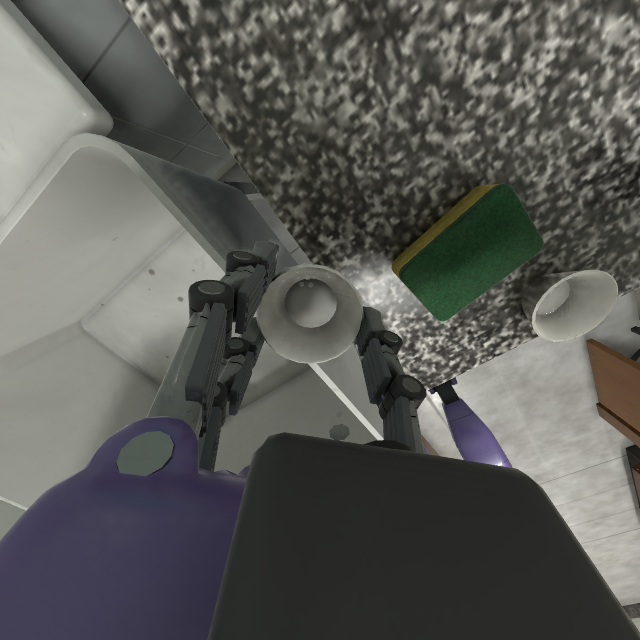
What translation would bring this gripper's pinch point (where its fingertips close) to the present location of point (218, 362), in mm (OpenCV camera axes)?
(-27, 10, -79)

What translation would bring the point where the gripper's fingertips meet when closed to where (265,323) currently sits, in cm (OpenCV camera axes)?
(-3.2, 0.0, 0.8)

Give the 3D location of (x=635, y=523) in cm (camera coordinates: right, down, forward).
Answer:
(268.2, 173.0, 211.5)

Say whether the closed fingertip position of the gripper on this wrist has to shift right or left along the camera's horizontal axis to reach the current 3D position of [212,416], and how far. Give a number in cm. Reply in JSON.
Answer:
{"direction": "left", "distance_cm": 4.2}

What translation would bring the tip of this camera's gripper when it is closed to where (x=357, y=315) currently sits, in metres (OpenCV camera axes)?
(0.028, -0.005, 0.006)

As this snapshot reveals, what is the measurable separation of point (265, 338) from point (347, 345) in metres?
0.054

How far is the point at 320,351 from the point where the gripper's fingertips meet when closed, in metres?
0.028

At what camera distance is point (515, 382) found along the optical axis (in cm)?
140.4

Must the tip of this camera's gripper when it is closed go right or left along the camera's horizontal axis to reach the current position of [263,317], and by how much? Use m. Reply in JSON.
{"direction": "left", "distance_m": 0.033}

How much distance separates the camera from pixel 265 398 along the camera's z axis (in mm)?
692

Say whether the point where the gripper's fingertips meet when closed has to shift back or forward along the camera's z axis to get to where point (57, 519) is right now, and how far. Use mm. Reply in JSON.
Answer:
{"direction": "back", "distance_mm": 124}

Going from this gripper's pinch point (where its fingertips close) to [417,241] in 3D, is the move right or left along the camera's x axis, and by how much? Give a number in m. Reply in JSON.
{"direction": "right", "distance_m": 0.087}

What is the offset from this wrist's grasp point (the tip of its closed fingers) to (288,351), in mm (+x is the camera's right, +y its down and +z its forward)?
(-18, 19, 16)

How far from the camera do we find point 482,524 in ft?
0.070

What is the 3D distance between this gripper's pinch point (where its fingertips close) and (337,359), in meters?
0.224

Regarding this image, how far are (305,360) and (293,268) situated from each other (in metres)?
0.063

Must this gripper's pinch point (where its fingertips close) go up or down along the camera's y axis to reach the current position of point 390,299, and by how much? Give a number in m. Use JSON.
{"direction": "up", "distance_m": 0.022}

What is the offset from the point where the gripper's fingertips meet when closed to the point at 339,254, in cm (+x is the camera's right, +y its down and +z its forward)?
(2.1, -6.1, 6.9)

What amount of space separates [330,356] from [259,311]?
0.183 ft

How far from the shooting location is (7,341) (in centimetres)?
41.3
